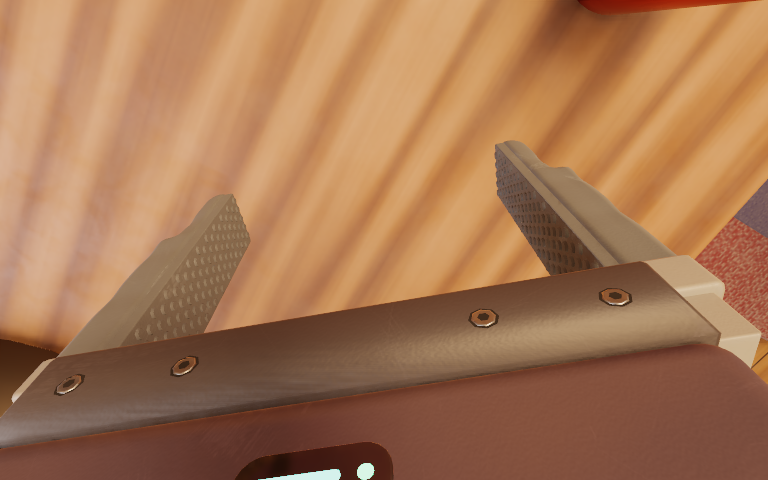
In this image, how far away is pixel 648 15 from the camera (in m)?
0.291

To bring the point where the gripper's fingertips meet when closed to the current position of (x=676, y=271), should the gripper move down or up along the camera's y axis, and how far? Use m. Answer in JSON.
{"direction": "down", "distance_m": 0.026}

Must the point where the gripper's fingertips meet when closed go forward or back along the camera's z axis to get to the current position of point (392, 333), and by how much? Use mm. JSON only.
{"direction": "back", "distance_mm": 115}

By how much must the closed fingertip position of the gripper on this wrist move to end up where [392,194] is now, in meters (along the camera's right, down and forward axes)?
(0.014, -0.016, 0.149)

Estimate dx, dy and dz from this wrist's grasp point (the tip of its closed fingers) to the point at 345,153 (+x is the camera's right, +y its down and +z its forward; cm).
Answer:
(-2.1, -4.5, 13.3)

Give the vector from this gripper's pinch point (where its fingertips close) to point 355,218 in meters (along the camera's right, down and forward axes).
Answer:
(-0.015, 0.003, 0.155)

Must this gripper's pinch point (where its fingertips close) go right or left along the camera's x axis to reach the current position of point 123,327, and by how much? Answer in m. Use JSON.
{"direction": "left", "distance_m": 0.058}

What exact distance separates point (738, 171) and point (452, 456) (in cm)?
41.1

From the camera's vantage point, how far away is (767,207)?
0.848 m

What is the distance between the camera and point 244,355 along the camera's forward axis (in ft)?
0.235

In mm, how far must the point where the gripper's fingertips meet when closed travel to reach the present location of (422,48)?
157

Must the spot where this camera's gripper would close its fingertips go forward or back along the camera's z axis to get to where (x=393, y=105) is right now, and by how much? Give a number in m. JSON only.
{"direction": "forward", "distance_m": 0.121}

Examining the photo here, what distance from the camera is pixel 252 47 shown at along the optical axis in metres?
0.284

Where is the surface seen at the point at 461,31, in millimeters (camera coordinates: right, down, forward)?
(52, -140, 288)

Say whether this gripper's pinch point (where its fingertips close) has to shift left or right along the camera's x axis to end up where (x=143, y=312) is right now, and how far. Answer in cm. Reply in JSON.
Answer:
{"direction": "left", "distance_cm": 5.5}

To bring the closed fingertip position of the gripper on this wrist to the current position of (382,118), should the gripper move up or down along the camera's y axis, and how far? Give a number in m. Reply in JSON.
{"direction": "up", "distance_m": 0.068}

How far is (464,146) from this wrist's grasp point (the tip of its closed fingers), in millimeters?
160

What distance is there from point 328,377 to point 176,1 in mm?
295

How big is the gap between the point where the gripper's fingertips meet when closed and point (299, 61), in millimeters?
154

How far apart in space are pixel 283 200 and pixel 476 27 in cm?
18.4
